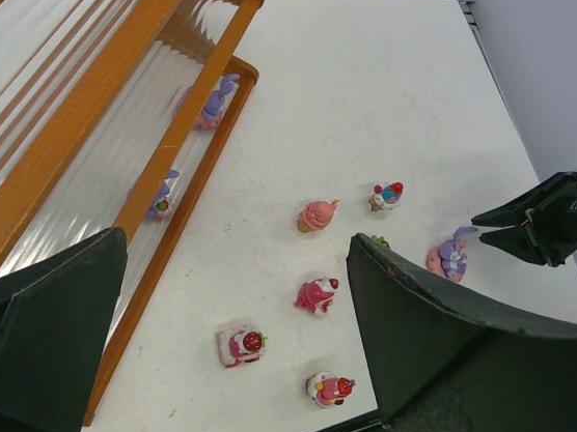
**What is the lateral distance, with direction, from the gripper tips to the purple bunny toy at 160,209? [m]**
Left 0.106 m.

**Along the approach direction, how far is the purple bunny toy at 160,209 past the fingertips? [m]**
0.214 m.

